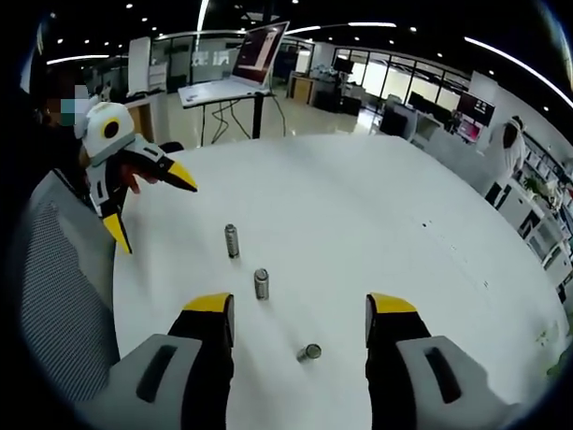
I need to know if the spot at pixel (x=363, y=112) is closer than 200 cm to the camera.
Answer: No
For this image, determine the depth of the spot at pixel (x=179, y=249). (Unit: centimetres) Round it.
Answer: 27
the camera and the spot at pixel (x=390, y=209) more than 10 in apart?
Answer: Yes
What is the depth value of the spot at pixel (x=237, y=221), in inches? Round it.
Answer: 13
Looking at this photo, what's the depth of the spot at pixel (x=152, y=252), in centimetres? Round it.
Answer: 25
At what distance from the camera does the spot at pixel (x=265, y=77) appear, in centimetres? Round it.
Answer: 48
